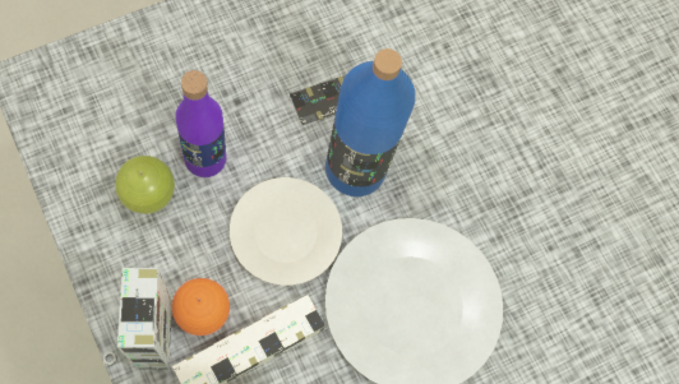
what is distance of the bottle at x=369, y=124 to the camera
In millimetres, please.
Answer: 974 mm
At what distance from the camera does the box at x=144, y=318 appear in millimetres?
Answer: 936 mm
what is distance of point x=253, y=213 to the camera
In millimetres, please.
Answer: 1163 mm
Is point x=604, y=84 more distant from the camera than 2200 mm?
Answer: No
